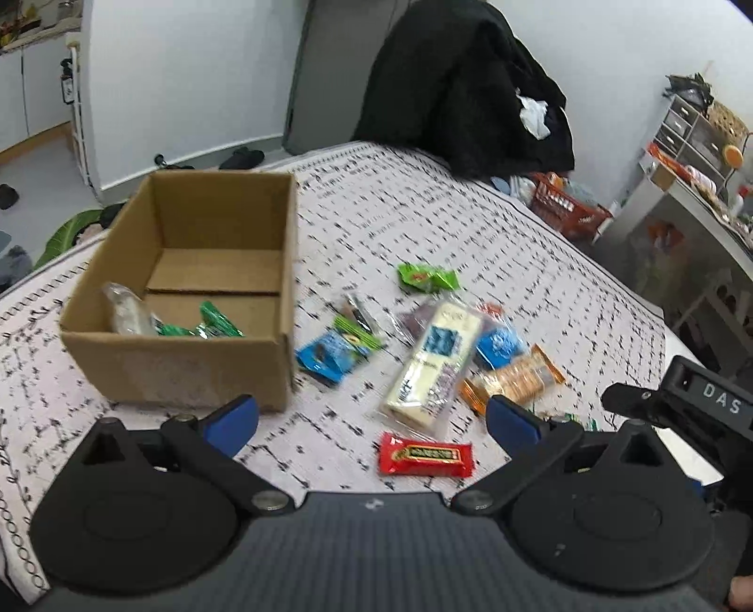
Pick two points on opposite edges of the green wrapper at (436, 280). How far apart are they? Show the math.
True span ≈ 6.6 cm
Endpoints: (399, 272), (458, 285)
Span in pixels = √((458 − 399)² + (285 − 272)²) = 60 px
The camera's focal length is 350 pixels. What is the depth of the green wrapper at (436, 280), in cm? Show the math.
Depth = focal length × true span / span in pixels = 350 × 6.6 / 60 = 38.5 cm
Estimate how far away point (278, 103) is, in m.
1.34
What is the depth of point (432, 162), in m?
0.60
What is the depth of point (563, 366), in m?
0.33
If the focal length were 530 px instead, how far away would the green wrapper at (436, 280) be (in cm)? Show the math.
Depth = focal length × true span / span in pixels = 530 × 6.6 / 60 = 58.3 cm
